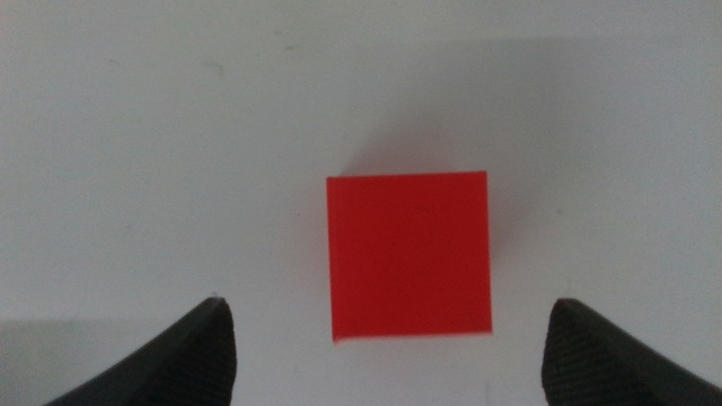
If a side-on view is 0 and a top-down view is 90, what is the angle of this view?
89°

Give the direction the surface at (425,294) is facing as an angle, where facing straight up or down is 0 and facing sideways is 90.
3°

